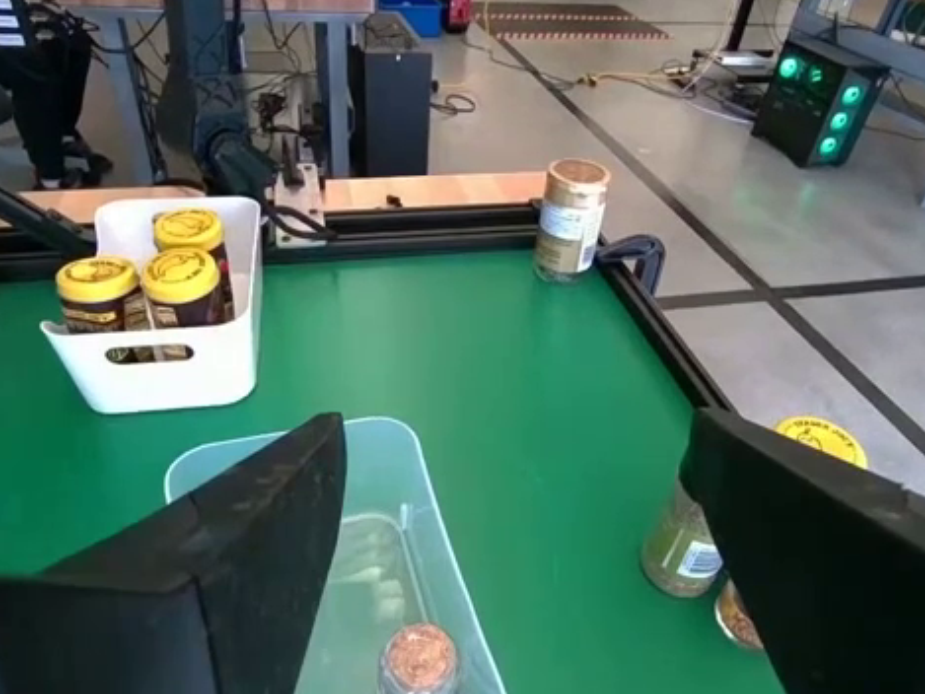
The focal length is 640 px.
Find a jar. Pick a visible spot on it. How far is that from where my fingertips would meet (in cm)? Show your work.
Where the fingertips would meet: at (512, 448), depth ≈ 10.9 cm
Jar: at (574, 202), depth ≈ 60.3 cm
Forward = object depth − fingertip depth = 60.3 − 10.9 = 49.4 cm
Right of the fingertips ≈ 10.7 cm
Down from the fingertips ≈ -14.8 cm
Distance = √(forward² + right² + down²) = √(49.4² + 10.7² + (-14.8)²) = 52.7 cm
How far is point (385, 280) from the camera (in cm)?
64.7
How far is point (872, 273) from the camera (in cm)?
247.6
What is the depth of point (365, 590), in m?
0.386
